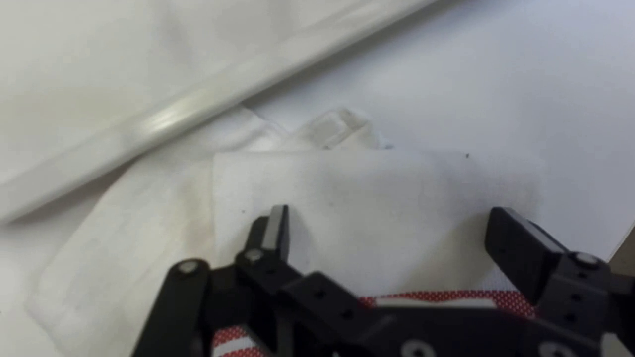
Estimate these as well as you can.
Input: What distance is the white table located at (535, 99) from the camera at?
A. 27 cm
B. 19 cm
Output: B.
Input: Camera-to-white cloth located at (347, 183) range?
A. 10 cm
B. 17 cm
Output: B.
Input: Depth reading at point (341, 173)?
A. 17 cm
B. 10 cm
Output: A.
